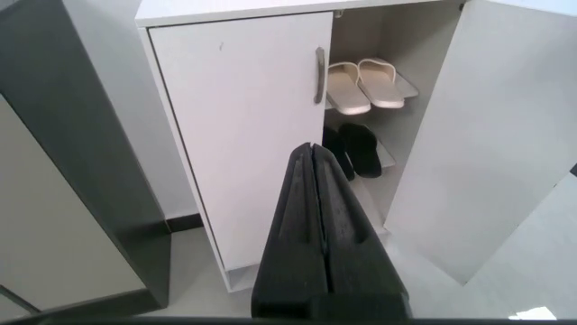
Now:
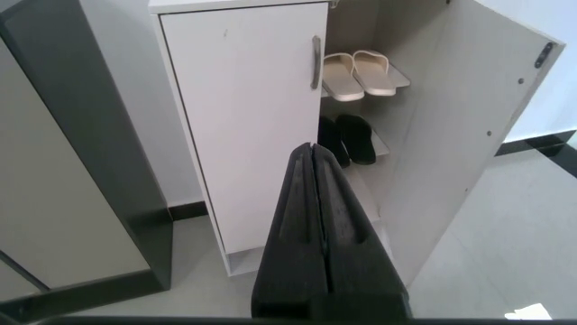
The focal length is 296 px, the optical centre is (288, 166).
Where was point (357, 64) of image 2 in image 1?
[362, 74]
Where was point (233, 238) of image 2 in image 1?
[231, 252]
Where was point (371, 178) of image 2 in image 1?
[376, 189]
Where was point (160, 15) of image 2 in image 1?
[148, 29]
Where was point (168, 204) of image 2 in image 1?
[165, 216]
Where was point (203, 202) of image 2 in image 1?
[198, 213]
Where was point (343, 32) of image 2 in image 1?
[346, 39]
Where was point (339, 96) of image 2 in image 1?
[344, 109]
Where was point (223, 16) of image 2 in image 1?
[218, 28]
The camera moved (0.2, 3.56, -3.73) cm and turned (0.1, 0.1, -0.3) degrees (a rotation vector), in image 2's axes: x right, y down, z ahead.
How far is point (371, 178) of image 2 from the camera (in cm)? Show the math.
Match in image 1: (376, 189)
Lens distortion: small
Without the rotation = (376, 189) rotated by (-0.1, -0.1, 0.3) degrees = (375, 190)
Shift in y = 190 - 178 = 12 px
Pixels from centre = 190 - 166 = 24 px
Depth = (focal length * move down - pixels from centre * move ahead) / shift = (296 * 3.56 - 24 * (-3.73)) / 12 = (1053.76 - (-89.52)) / 12 = 1143.28 / 12 = 95.3 cm
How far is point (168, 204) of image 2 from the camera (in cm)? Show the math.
Match in image 1: (165, 216)
Lens distortion: small
Without the rotation = (165, 216) rotated by (-0.1, -0.1, 0.3) degrees = (164, 216)
Shift in y = 216 - 204 = 12 px
Pixels from centre = 216 - 166 = 50 px
Depth = (focal length * move down - pixels from centre * move ahead) / shift = (296 * 3.56 - 50 * (-3.73)) / 12 = (1053.76 - (-186.5)) / 12 = 1240.26 / 12 = 103.4 cm
